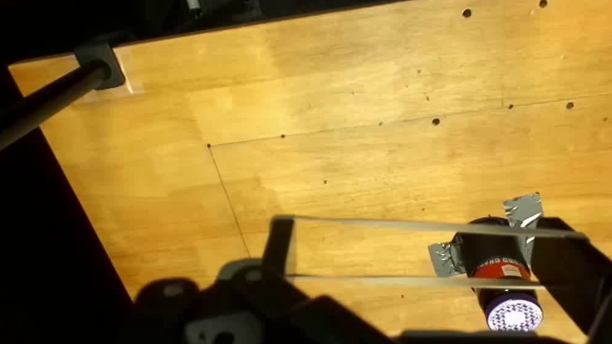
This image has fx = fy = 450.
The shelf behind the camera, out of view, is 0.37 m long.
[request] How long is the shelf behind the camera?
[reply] 0.37 m
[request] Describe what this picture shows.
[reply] A wooden surface with small dark holes is seen from above, with a dark pole at the upper left, blurry black gripper parts along the bottom, and a dark cylindrical object with a red label at the lower right.
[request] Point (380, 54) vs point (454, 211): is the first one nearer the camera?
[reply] Yes.
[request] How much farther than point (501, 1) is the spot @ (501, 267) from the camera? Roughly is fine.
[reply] Approx. 8 cm.
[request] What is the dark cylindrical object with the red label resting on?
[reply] It is on the wooden surface.
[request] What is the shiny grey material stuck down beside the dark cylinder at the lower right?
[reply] It looks like pieces of silver duct tape.
